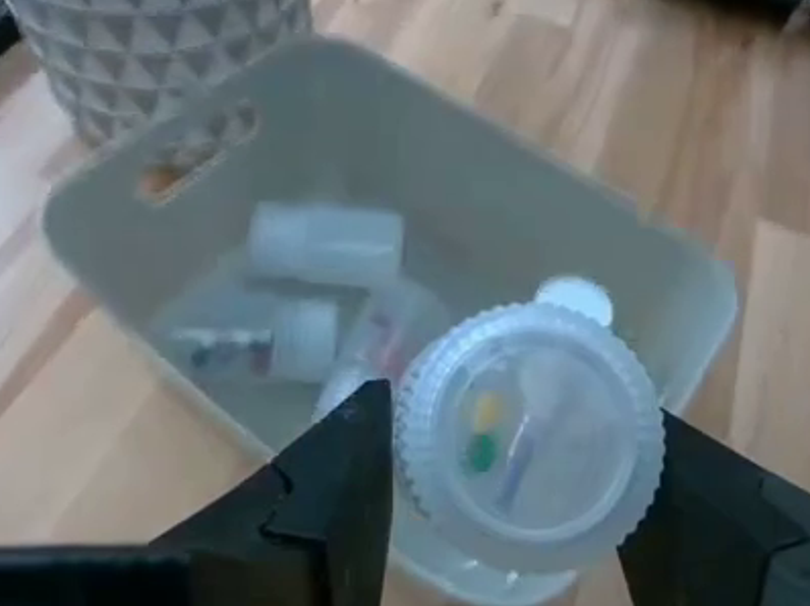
Question: The bottle at <316, 243> — how wide is it in reality?
Answer: Maybe 3.3 cm.

Question: From the camera, how far is the bottle at <316, 243>?
Answer: I'd say 27.1 cm.

